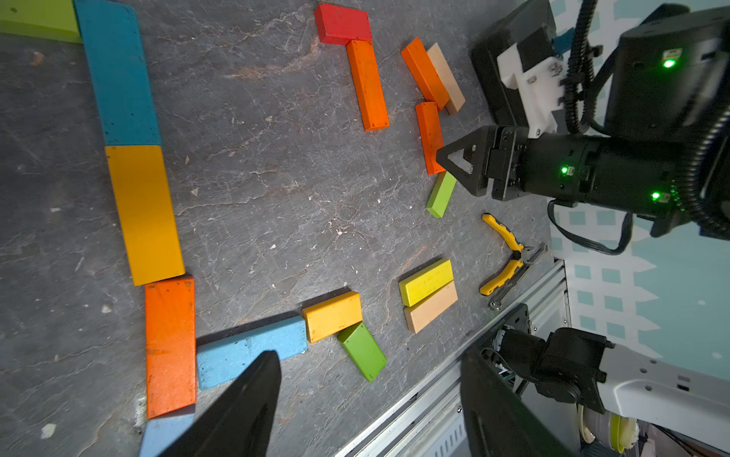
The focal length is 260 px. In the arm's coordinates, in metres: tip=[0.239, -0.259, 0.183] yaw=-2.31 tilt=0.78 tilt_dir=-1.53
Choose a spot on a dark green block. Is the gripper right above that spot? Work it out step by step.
Dark green block: pixel (356, 338)
Spot straight below the gripper: (261, 288)
Error right in the image ~ 0.091 m
Error up in the image ~ -0.057 m
Image right, in the arm's axes = (cos(yaw), sin(yaw)) = (cos(-2.31), sin(-2.31)) = (-0.674, -0.739)
Image up, in the arm's axes = (-sin(yaw), cos(yaw)) = (0.739, -0.674)
Move = error right * image right + error up * image up = 0.091 * (-0.674, -0.739) + (-0.057) * (0.739, -0.674) = (-0.103, -0.029) m
New position = tip + move = (0.239, -0.259) + (-0.103, -0.029) = (0.136, -0.288) m
Distance to move = sqrt((-0.103)**2 + (-0.029)**2) = 0.107 m
Lined up (within 0.02 m)? 0.107 >= 0.02, so no
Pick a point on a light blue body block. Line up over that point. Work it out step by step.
Light blue body block: pixel (226, 356)
Spot straight below the gripper: (261, 288)
Error right in the image ~ -0.030 m
Error up in the image ~ -0.045 m
Image right, in the arm's axes = (cos(yaw), sin(yaw)) = (cos(-2.31), sin(-2.31)) = (-0.674, -0.739)
Image up, in the arm's axes = (-sin(yaw), cos(yaw)) = (0.739, -0.674)
Move = error right * image right + error up * image up = -0.030 * (-0.674, -0.739) + (-0.045) * (0.739, -0.674) = (-0.013, 0.052) m
New position = tip + move = (0.239, -0.259) + (-0.013, 0.052) = (0.226, -0.207) m
Distance to move = sqrt((-0.013)**2 + 0.052**2) = 0.054 m
Lined up before the move (within 0.02 m)? 0.054 >= 0.02, so no
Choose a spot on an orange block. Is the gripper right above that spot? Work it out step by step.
Orange block: pixel (171, 294)
Spot straight below the gripper: (261, 288)
Error right in the image ~ -0.066 m
Error up in the image ~ 0.006 m, after correcting for the viewing angle (in raw pixels, the point is below the landing spot)
Image right, in the arm's axes = (cos(yaw), sin(yaw)) = (cos(-2.31), sin(-2.31)) = (-0.674, -0.739)
Image up, in the arm's axes = (-sin(yaw), cos(yaw)) = (0.739, -0.674)
Move = error right * image right + error up * image up = -0.066 * (-0.674, -0.739) + 0.006 * (0.739, -0.674) = (0.049, 0.045) m
New position = tip + move = (0.239, -0.259) + (0.049, 0.045) = (0.288, -0.214) m
Distance to move = sqrt(0.049**2 + 0.045**2) = 0.067 m
Lined up (within 0.02 m)? 0.067 >= 0.02, so no
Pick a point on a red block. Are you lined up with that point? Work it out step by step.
Red block: pixel (343, 24)
Spot straight below the gripper: (261, 288)
Error right in the image ~ 0.073 m
Error up in the image ~ 0.256 m
Image right, in the arm's axes = (cos(yaw), sin(yaw)) = (cos(-2.31), sin(-2.31)) = (-0.674, -0.739)
Image up, in the arm's axes = (-sin(yaw), cos(yaw)) = (0.739, -0.674)
Move = error right * image right + error up * image up = 0.073 * (-0.674, -0.739) + 0.256 * (0.739, -0.674) = (0.140, -0.226) m
New position = tip + move = (0.239, -0.259) + (0.140, -0.226) = (0.379, -0.485) m
Distance to move = sqrt(0.140**2 + (-0.226)**2) = 0.266 m
Lined up (within 0.02 m)? 0.266 >= 0.02, so no
